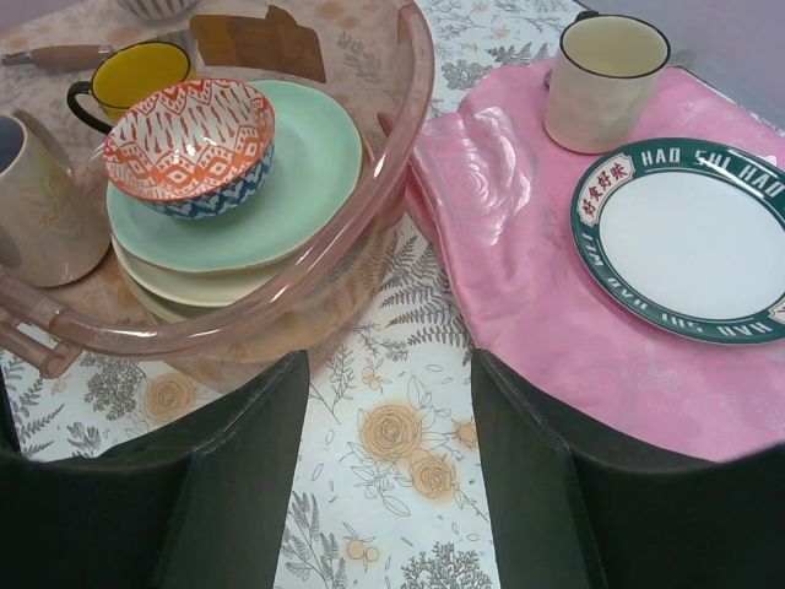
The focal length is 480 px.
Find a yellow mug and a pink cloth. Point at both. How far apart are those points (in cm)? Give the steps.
Yellow mug: pixel (142, 68), depth: about 43.4 cm
Pink cloth: pixel (492, 207), depth: about 41.6 cm
Difference across the image: about 34.0 cm
Depth difference = 43.4 - 41.6 = 1.8 cm
Total distance = sqrt(difference across the image^2 + depth difference^2) = sqrt(34.0^2 + 1.8^2) = 34.0 cm
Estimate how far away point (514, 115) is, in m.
0.456
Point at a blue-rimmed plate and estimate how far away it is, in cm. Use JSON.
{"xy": [677, 220], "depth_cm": 40.0}
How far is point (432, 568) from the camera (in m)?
0.297
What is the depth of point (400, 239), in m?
0.422
